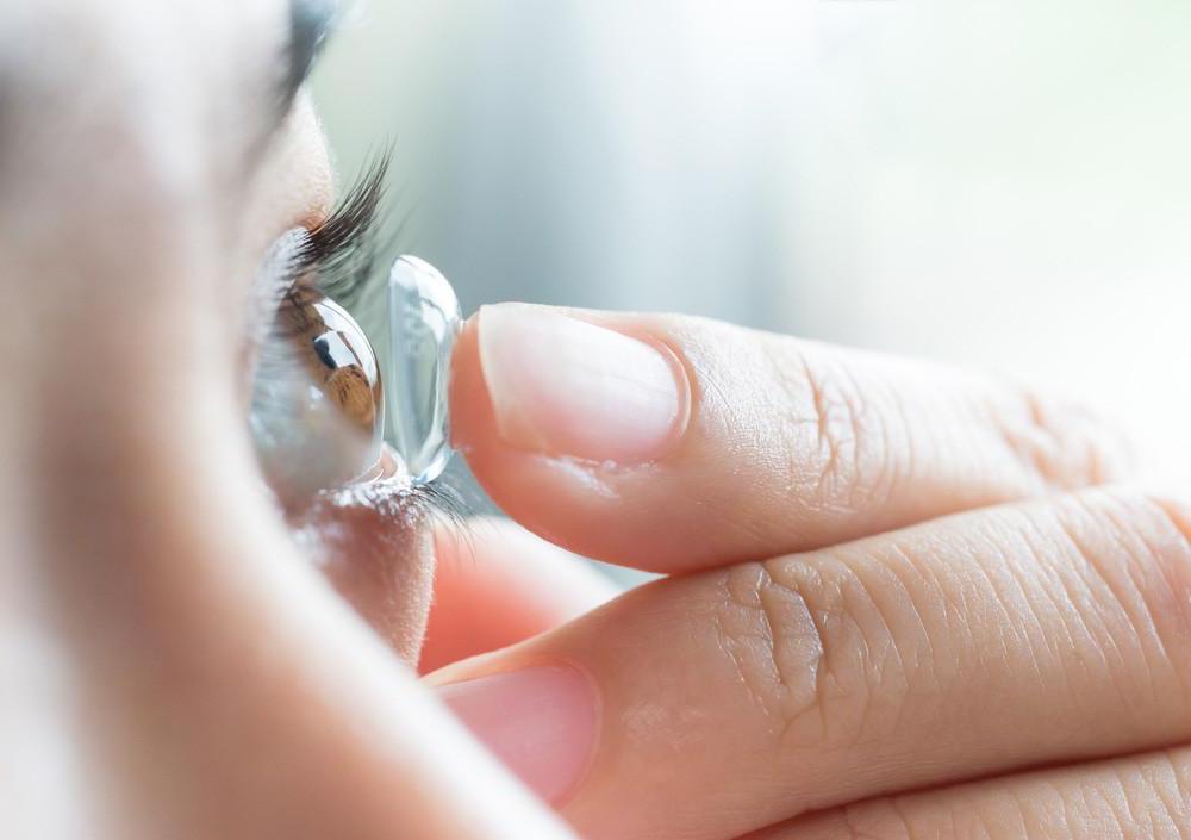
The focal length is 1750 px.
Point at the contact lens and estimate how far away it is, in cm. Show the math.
Pixel: (421, 366)
Opposite edges: (418, 259), (421, 483)
Apparent size = √((421 - 418)² + (483 - 259)²) = 224 px
Real size ≈ 1.4 cm
Depth = focal length × real size / apparent size = 1750 × 1.4 / 224 = 10.9 cm
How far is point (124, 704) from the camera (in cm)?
8.2
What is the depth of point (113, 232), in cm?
8.4
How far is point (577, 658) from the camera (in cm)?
11.7
